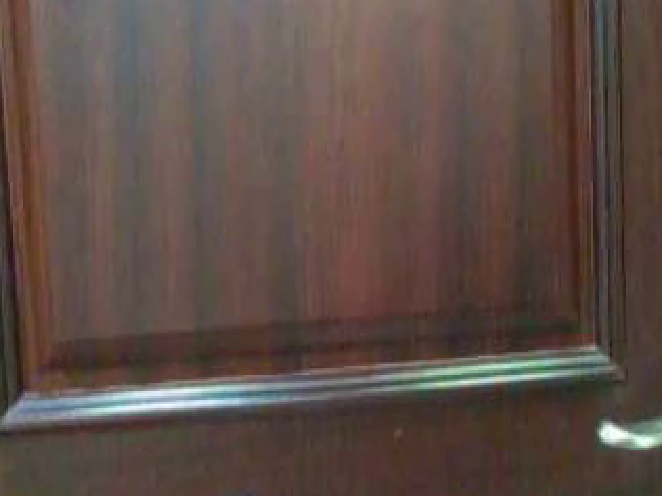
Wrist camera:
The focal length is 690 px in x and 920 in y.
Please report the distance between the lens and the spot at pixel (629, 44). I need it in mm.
462 millimeters.
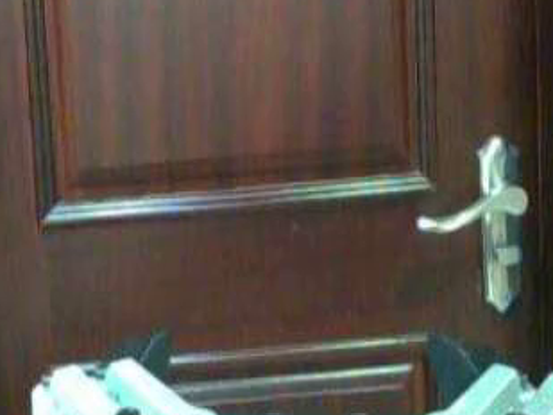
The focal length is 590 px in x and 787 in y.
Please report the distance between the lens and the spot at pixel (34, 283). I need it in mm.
647 millimeters.
